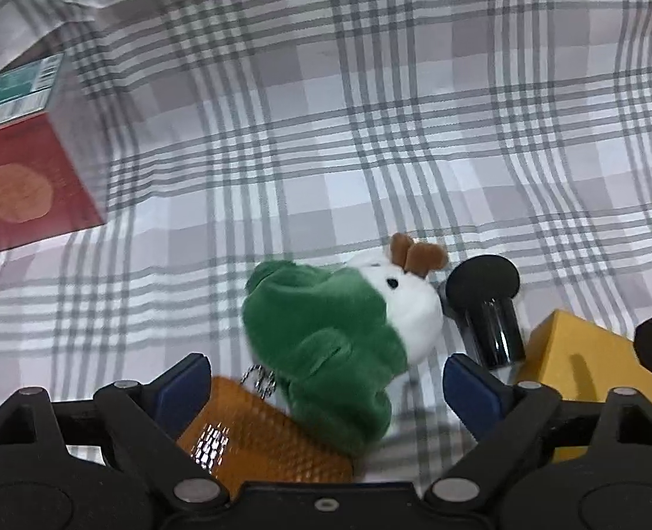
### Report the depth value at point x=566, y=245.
About 23.5 cm from the camera.

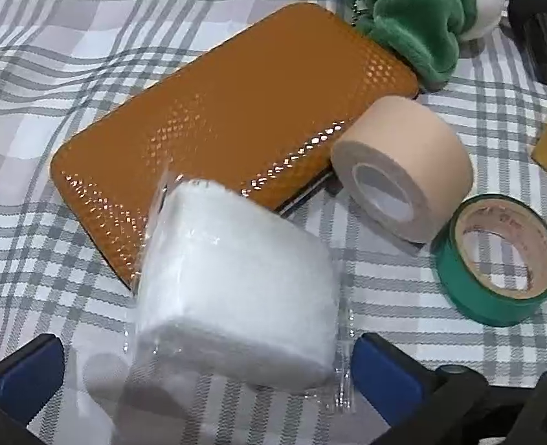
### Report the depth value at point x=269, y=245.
About 14.0 cm from the camera.

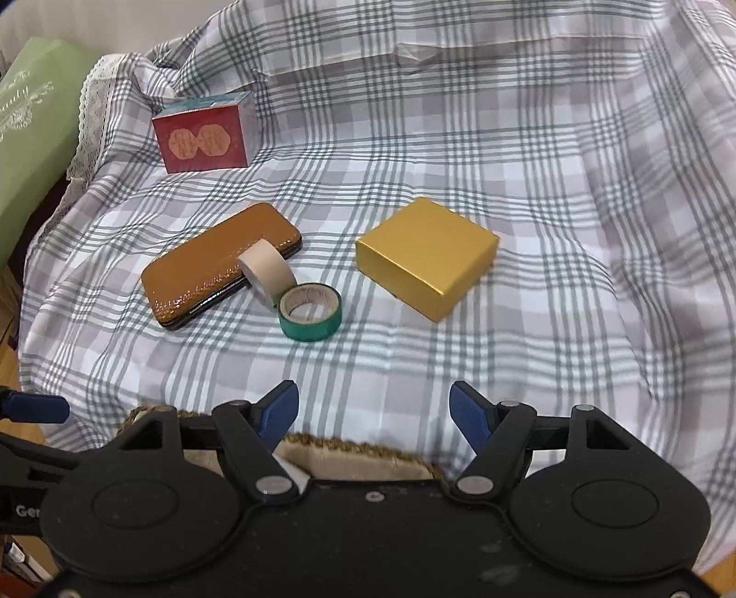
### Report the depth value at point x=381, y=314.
About 25.8 cm from the camera.

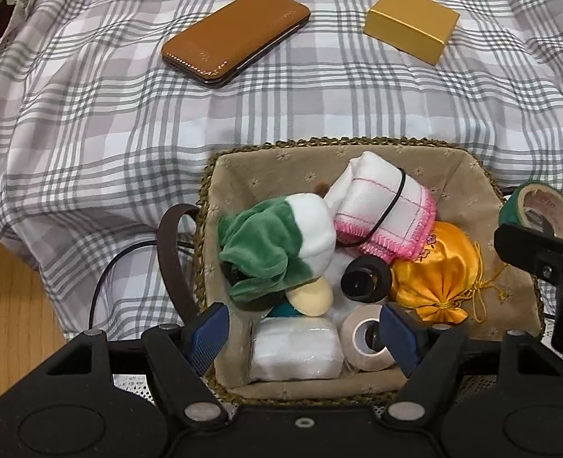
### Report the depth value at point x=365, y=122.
About 27.0 cm from the camera.

